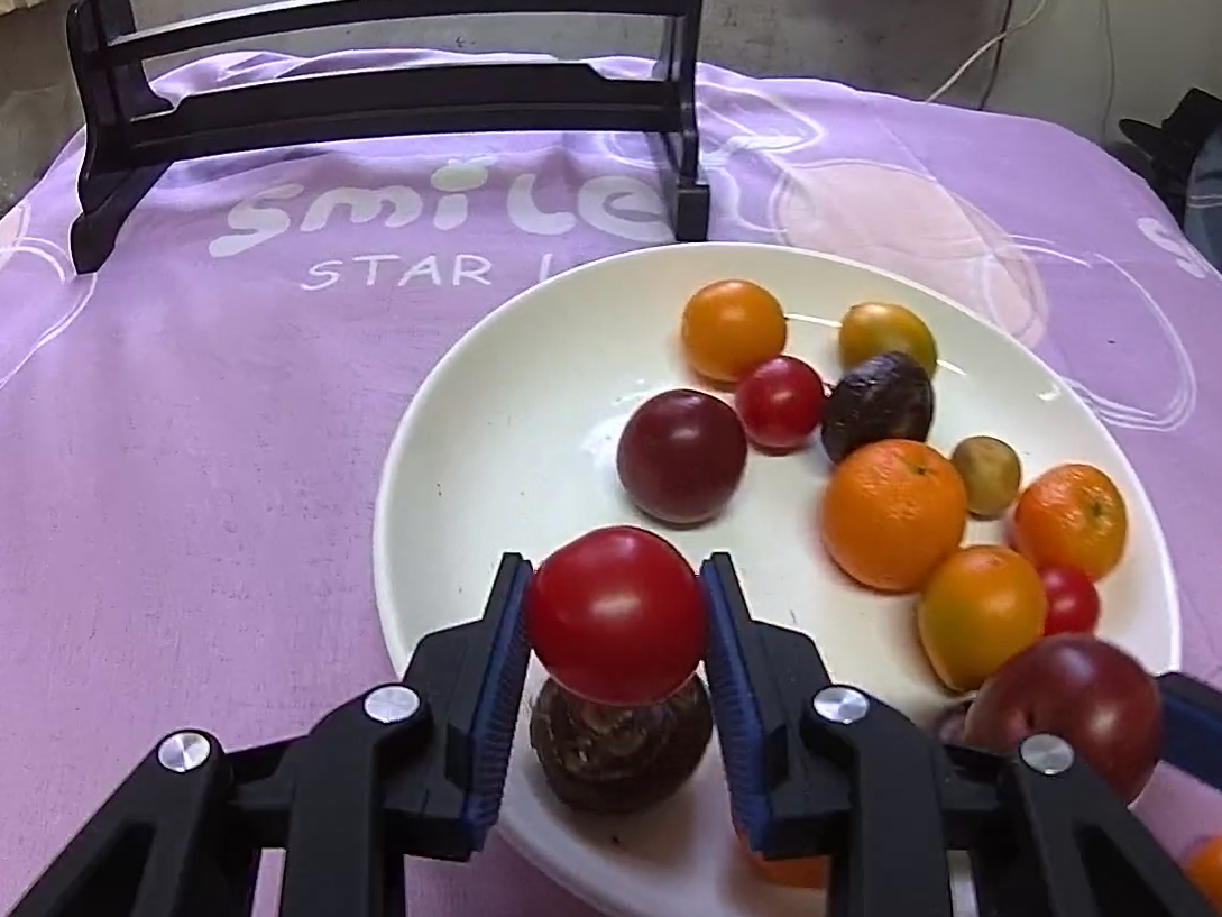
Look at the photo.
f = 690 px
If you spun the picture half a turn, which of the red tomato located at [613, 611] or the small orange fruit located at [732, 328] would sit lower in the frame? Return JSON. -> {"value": "the small orange fruit"}
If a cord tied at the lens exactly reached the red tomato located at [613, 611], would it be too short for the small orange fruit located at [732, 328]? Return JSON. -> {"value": "yes"}
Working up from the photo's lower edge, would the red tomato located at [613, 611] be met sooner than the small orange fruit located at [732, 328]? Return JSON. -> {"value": "yes"}
